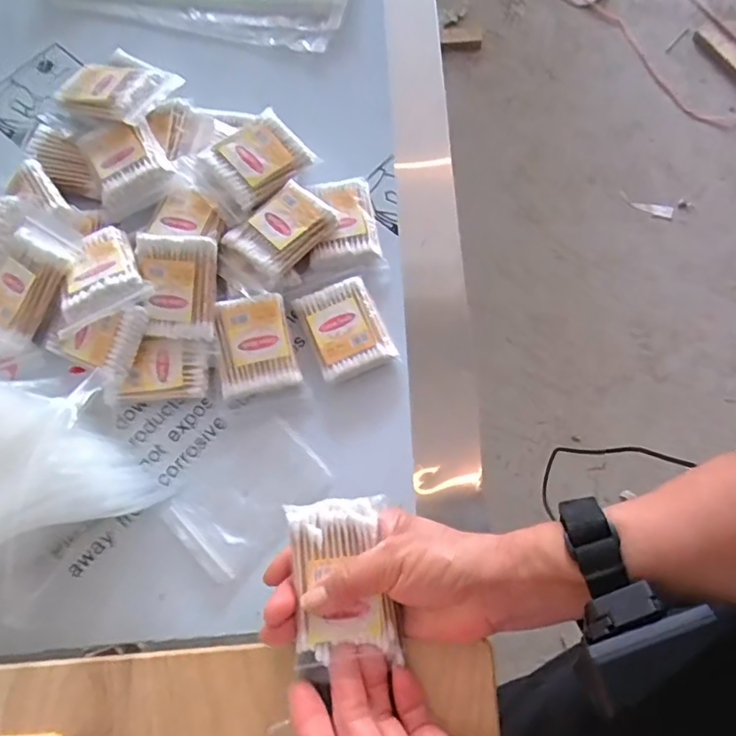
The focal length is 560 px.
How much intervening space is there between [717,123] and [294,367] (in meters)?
1.064

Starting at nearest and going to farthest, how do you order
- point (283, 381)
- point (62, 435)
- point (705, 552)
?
1. point (705, 552)
2. point (62, 435)
3. point (283, 381)

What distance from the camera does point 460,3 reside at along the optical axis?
1153 mm

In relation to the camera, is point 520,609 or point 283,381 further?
point 283,381

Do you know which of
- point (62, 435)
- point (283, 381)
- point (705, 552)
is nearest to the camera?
point (705, 552)

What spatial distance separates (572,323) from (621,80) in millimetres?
526

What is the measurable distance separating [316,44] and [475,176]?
0.516 meters

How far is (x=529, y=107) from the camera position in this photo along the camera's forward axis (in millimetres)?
1029

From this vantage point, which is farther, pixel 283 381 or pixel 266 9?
pixel 266 9

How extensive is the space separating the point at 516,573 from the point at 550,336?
0.695 m

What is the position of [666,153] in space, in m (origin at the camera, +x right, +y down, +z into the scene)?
(0.584, -0.418, 1.009)

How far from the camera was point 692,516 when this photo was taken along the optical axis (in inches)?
10.59

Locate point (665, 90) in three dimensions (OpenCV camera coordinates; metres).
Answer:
(0.599, -0.557, 1.040)

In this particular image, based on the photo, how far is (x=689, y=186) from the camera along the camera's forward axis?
997 millimetres

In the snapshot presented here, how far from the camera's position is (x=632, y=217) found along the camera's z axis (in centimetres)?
96.8

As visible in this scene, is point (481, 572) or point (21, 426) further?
point (21, 426)

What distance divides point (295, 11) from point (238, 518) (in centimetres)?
46.4

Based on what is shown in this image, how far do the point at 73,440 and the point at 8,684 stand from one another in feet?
0.452

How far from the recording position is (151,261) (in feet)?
1.406

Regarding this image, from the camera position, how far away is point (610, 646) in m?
0.247

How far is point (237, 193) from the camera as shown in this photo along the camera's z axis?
1.486 ft

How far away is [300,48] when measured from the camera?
0.533 metres

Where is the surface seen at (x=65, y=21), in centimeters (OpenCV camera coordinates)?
(-27.4, -32.2, 56.3)
